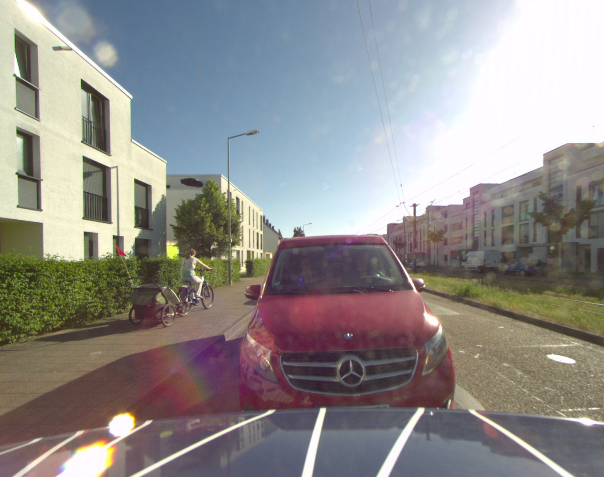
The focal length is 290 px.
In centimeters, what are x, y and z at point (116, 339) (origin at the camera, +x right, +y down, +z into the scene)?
(-364, 203, 590)

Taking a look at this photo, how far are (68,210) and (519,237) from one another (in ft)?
141

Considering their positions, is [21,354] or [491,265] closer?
[21,354]

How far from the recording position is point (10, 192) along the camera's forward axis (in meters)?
9.12

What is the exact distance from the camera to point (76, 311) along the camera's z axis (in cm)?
642

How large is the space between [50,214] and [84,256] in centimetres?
214

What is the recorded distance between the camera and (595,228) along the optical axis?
25389 mm

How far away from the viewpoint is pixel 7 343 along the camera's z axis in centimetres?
520

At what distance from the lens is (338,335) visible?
227 centimetres

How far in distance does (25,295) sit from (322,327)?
19.1ft

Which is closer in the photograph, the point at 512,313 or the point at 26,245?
the point at 512,313

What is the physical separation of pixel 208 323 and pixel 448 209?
6089 centimetres

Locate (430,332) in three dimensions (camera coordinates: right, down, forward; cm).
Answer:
(117, 85, 248)

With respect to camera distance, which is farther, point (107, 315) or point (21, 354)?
point (107, 315)

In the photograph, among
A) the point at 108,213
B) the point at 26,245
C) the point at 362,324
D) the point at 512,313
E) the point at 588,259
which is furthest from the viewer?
the point at 588,259

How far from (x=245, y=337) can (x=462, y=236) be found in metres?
61.8

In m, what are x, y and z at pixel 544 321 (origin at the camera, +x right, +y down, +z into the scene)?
(5.32, 1.81, 5.79)

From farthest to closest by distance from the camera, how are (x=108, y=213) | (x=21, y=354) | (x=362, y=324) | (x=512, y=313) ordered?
(x=108, y=213), (x=512, y=313), (x=21, y=354), (x=362, y=324)

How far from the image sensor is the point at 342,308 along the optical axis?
9.14 ft

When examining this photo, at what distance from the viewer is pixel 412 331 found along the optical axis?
7.67 ft

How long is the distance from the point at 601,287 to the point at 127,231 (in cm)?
2443

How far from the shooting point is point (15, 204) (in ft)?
30.3

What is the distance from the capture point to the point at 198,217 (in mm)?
16982
